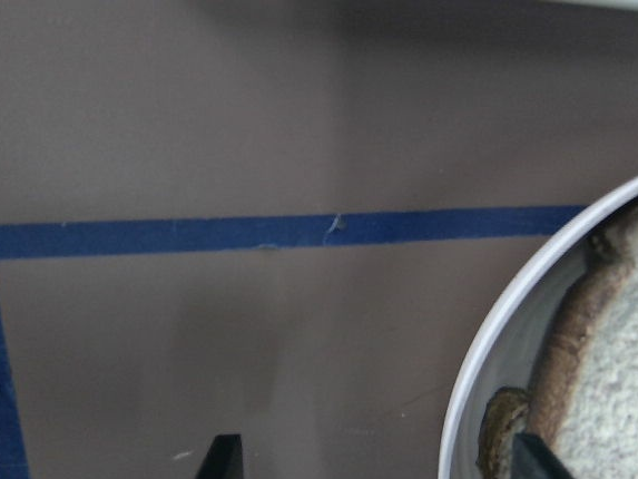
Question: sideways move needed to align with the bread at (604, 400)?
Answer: It comes to 2.8 in right.

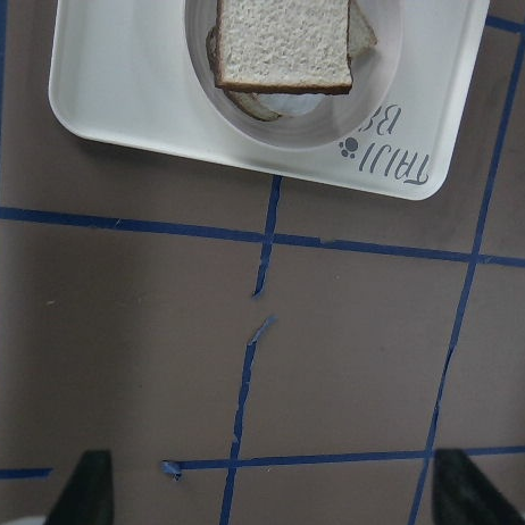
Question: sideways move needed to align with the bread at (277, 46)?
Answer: It comes to 1.0 in right.

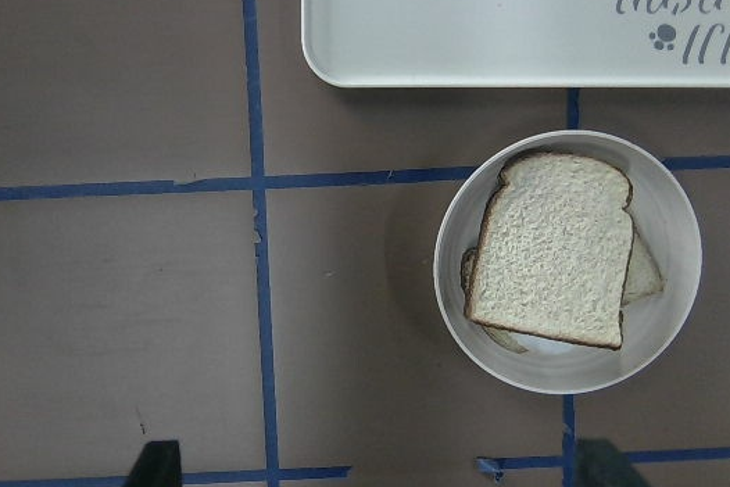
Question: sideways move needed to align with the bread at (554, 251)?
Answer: It comes to 6.0 in right.

